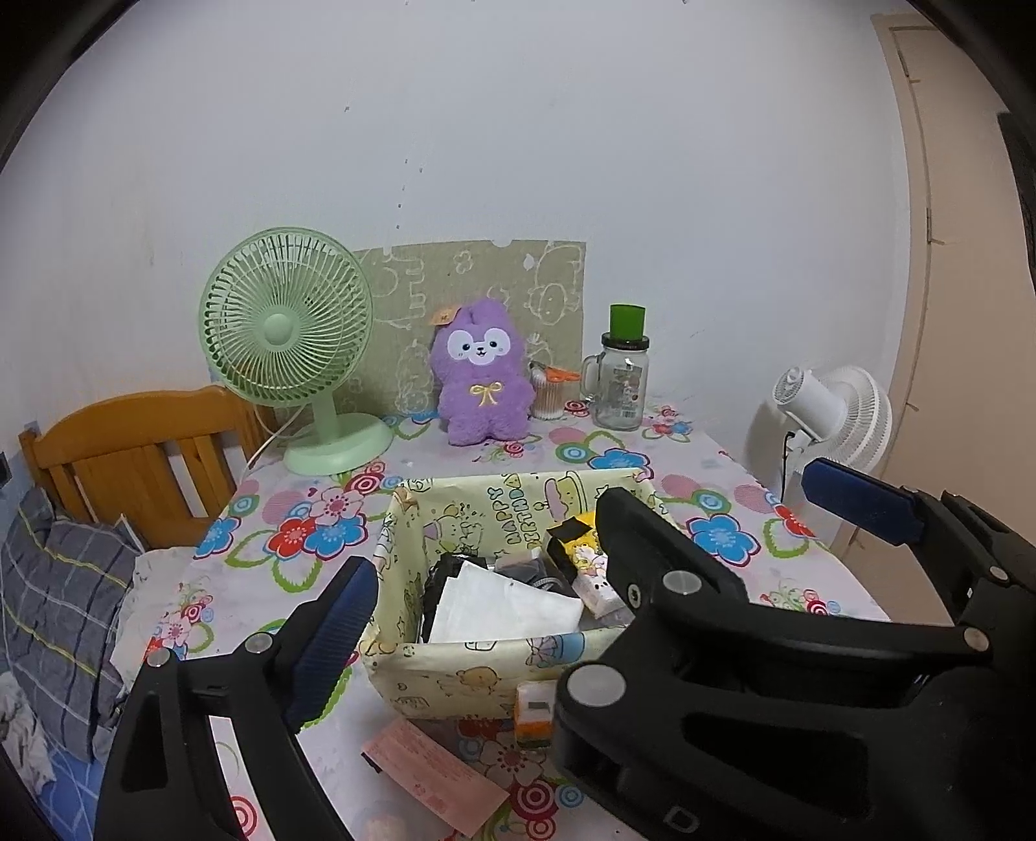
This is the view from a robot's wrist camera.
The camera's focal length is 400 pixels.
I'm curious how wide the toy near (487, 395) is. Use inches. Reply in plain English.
From the image, the width of the toy near (487, 395) is estimated at 4.8 inches.
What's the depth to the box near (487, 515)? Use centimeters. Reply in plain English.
The depth of the box near (487, 515) is 30.9 centimeters.
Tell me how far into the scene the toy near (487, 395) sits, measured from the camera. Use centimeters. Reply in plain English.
The distance between the lens and the toy near (487, 395) is 54.0 centimeters.
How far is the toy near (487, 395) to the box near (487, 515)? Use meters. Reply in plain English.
The actual distance between the toy near (487, 395) and the box near (487, 515) is close to 0.264 meters.
